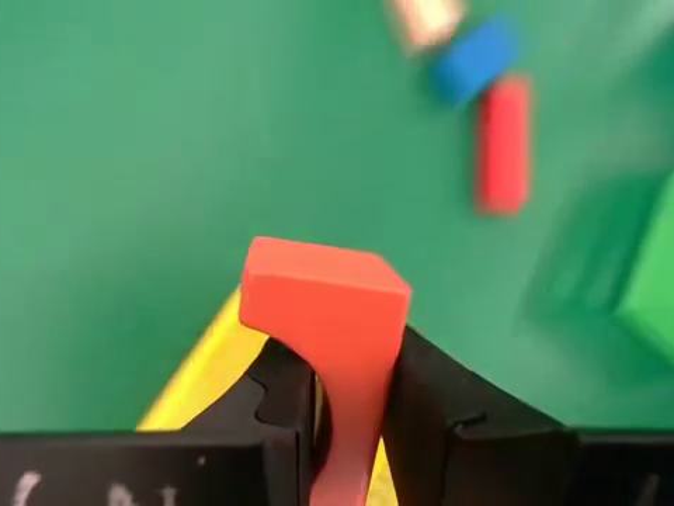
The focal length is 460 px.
3D distance between the spot at [87, 392] and the spot at [455, 290] (millimeters) ... 194
direct distance the spot at [270, 259]–the red block at [327, 316] (millimeters) ... 14
far object the red block at [327, 316] vs the spot at [138, 137] ... spot at [138, 137]
the spot at [443, 367] → the spot at [138, 137] length (millimeters) ... 172
